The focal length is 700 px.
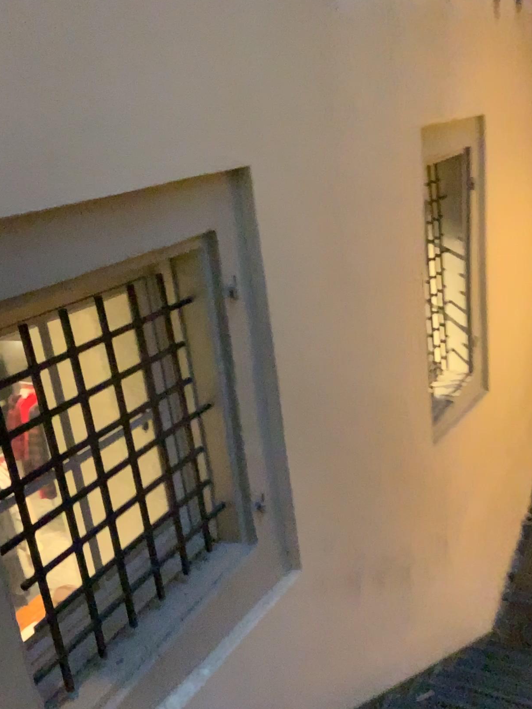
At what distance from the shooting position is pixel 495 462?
497 centimetres

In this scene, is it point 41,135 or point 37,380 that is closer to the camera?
point 41,135

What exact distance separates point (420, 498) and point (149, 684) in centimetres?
213

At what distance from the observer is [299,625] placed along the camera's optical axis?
242cm

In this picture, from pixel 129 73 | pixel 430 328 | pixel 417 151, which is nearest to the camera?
pixel 129 73

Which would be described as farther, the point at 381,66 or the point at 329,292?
the point at 381,66

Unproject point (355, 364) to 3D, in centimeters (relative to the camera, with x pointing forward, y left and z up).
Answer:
(272, -35, -4)

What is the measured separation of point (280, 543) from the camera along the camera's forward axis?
234 cm

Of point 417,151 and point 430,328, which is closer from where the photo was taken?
point 417,151

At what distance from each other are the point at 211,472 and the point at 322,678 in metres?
1.03

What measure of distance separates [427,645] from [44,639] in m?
2.56

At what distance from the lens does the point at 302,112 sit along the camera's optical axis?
2.23 meters

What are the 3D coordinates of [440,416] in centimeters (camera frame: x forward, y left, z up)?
(402, -100, -36)

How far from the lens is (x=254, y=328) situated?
2103 millimetres

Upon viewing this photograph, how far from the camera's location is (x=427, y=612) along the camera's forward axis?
12.3 ft

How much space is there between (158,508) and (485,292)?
3.05m

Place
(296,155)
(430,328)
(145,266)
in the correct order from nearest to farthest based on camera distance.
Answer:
(145,266) → (296,155) → (430,328)

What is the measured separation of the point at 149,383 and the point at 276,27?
1125 mm

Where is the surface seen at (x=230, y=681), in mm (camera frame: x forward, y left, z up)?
(2016, 101, -939)

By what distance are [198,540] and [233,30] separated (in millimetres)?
1478

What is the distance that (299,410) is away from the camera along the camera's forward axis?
2.35 m

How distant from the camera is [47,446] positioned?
5.23ft

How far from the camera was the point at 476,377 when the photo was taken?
14.6ft
